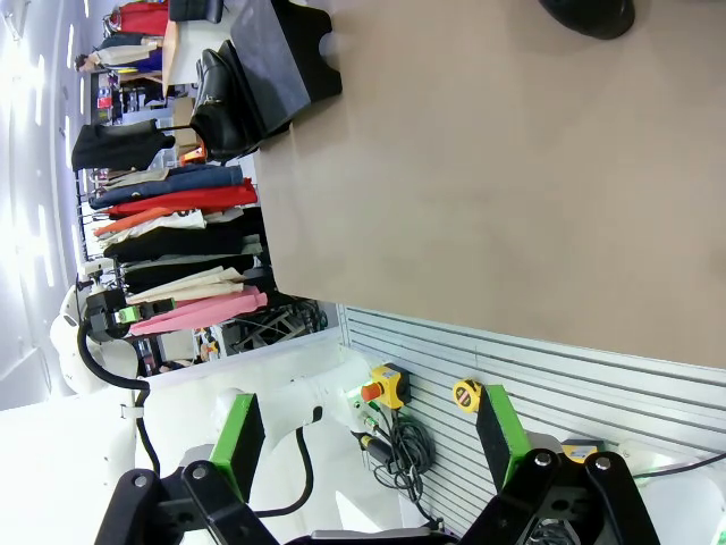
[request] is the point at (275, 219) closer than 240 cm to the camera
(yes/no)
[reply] yes
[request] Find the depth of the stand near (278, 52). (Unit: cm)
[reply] 60.7 cm
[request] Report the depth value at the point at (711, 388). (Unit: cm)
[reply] 34.5 cm
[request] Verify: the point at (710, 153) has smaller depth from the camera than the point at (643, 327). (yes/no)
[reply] yes
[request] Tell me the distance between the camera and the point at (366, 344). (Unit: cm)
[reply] 103.6 cm
